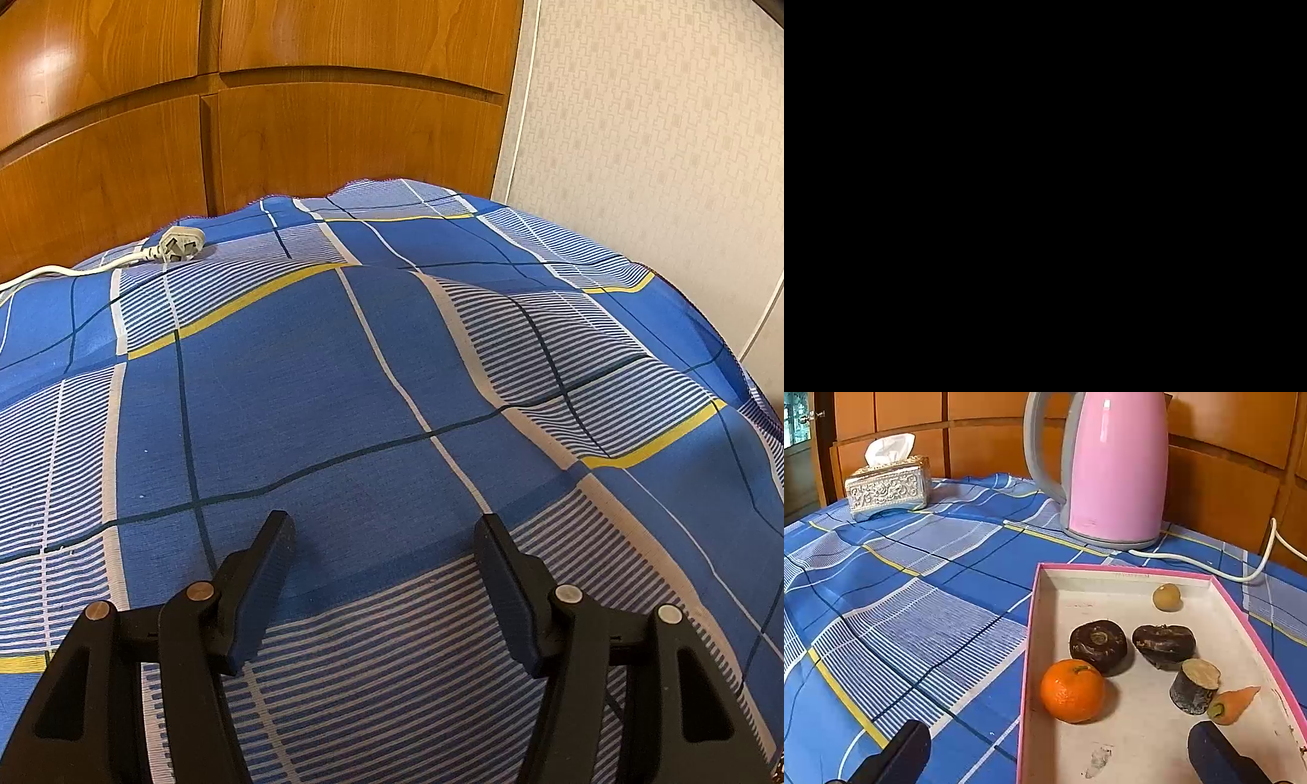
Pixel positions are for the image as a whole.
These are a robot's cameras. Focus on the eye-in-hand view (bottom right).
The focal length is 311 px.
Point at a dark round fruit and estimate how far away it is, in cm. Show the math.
Position in the image: (1099, 644)
Opposite edges: (1074, 629), (1125, 657)
Span in the image = √((1125 − 1074)² + (657 − 629)²) = 58 px
Actual span ≈ 4.3 cm
Distance = focal length × actual span ÷ span in the image = 311 × 4.3 ÷ 58 = 23.1 cm
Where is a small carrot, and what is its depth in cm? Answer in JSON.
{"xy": [1233, 706], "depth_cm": 18.2}
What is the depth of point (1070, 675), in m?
0.180
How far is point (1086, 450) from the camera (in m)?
0.326
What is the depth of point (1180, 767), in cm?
16.9
